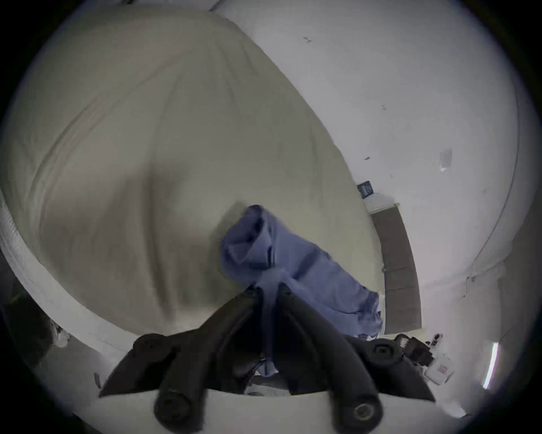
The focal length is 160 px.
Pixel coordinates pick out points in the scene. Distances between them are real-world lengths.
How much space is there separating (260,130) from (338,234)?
1.057 ft

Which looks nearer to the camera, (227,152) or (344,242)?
(227,152)

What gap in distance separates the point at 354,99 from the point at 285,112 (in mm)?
797

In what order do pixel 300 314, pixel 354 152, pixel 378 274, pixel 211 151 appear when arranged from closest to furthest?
pixel 300 314 → pixel 211 151 → pixel 378 274 → pixel 354 152

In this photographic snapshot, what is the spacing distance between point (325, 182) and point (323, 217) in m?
0.150

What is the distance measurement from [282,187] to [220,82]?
0.221m

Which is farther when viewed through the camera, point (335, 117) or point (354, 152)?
point (354, 152)

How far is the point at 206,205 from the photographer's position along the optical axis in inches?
5.78

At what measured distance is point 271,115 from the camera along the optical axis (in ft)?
1.029

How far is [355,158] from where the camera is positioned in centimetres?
111.7

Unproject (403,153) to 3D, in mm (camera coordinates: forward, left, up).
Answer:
(938, -1075, 518)

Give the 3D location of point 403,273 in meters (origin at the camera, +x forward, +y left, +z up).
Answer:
(0.881, -0.983, -0.413)

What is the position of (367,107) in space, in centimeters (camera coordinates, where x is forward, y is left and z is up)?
(78.4, -65.3, 74.4)

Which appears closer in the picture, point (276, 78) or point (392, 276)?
point (276, 78)

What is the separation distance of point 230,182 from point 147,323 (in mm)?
159

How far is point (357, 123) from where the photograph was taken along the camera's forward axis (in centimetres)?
89.7

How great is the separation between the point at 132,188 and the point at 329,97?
1.156 m

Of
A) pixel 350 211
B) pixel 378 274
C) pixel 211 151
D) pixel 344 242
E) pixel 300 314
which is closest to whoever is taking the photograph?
pixel 300 314

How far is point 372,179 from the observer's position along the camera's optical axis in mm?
1217

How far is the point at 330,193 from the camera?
1.480 ft

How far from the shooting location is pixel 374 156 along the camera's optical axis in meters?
1.055

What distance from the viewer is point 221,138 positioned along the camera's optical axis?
0.181 meters

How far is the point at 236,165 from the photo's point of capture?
0.191 meters
